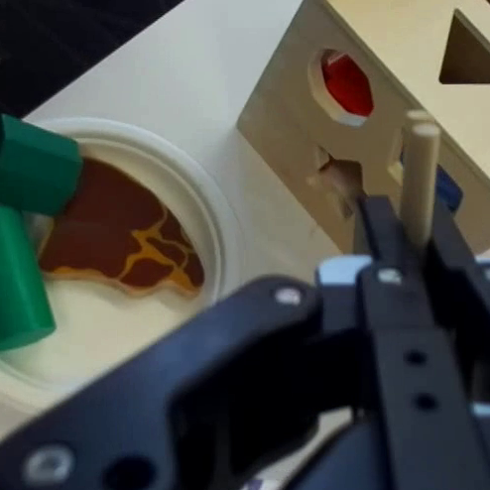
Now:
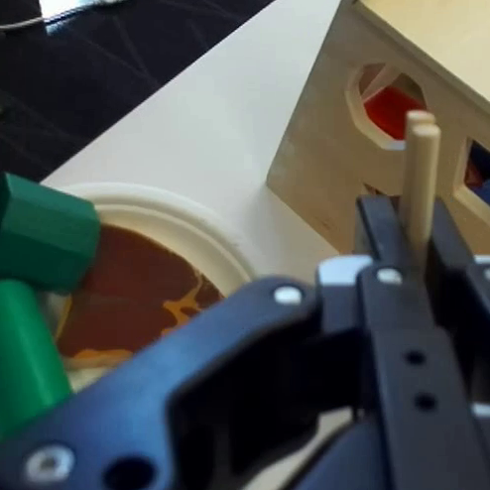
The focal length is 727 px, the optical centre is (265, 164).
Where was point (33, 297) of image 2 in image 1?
[21, 221]
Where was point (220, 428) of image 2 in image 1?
on the gripper
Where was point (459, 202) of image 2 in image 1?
[391, 176]
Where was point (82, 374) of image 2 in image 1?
[58, 286]
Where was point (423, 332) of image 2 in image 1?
on the gripper
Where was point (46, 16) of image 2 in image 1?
out of view
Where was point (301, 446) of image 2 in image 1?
on the gripper
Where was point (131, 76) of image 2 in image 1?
out of view
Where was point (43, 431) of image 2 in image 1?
on the gripper
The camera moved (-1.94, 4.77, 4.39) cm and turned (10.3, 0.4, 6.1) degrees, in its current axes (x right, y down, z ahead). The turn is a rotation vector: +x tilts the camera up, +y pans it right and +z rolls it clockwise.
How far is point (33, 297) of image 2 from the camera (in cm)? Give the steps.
Same point in image 1: (21, 221)
Lens distortion: small
Corrected for the turn = (21, 221) rotated by (-10.3, -0.4, -6.1) degrees = (22, 383)
Parallax in y = 383 - 297 = 86 px
Pixels from centre = 383 - 164 = 219 px
Depth = (focal length · move down - pixels from centre · move ahead) / parallax = (727 · 4.77 - 219 · 4.39) / 86 = (3467.79 - 961.41) / 86 = 2506.38 / 86 = 29.1 cm
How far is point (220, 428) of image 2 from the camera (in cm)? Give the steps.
Same point in image 1: it moves with the camera, so can't triangulate
Depth ≈ 10.4 cm
